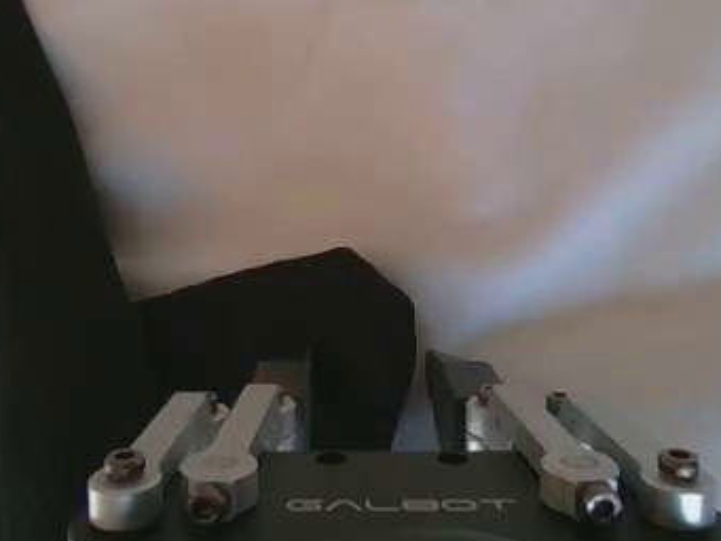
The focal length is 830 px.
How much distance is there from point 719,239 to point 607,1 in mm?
69

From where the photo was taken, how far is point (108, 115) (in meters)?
0.316

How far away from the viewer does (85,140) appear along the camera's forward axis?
0.320m

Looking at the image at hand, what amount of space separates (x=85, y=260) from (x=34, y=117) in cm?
7.3

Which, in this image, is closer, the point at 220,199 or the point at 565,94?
the point at 565,94

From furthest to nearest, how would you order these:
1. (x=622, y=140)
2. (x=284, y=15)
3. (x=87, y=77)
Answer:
(x=87, y=77)
(x=284, y=15)
(x=622, y=140)

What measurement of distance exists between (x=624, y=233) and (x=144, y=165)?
17.4 cm

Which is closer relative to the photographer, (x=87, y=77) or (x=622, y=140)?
(x=622, y=140)

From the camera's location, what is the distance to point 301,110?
263 mm

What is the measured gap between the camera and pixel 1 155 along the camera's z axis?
0.301m

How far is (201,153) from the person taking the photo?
28.4cm

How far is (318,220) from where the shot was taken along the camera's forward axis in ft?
0.832

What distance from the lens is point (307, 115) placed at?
26.2 centimetres

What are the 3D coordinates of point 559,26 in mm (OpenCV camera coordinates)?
(53, -66, 219)

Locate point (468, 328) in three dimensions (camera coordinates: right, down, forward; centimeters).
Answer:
(2.8, 1.5, 22.3)

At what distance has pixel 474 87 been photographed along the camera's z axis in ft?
0.757

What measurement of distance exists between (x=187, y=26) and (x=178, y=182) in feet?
0.201

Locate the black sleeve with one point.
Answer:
[297,301]
